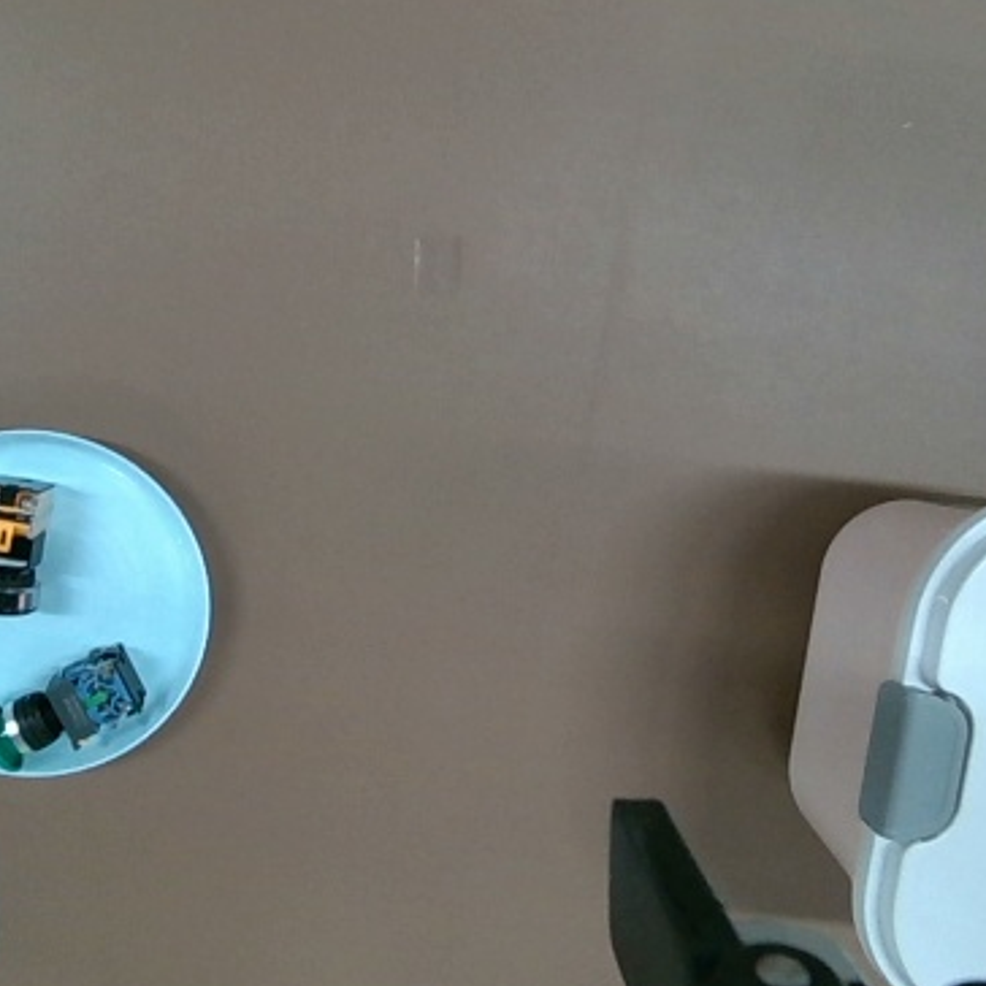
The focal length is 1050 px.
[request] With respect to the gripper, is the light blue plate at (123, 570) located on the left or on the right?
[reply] left
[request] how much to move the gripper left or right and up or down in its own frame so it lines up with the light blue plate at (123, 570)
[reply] left 4.9 in, down 1.8 in
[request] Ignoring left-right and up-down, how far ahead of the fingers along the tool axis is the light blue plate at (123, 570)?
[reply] 15.4 in
